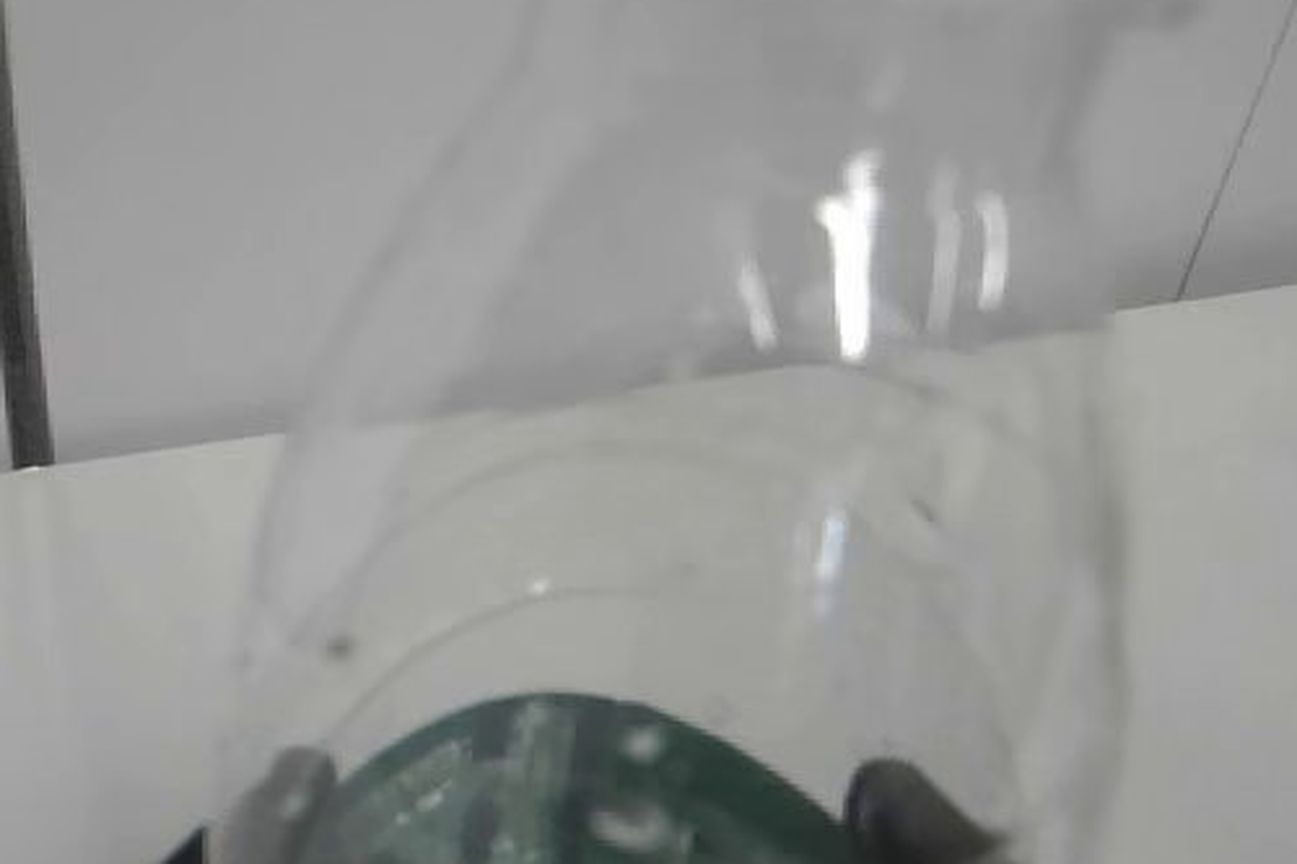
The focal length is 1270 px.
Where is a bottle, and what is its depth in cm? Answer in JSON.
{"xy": [693, 502], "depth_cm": 30.0}
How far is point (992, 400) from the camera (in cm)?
37.4
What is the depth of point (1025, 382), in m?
0.386
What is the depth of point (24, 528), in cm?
26.0
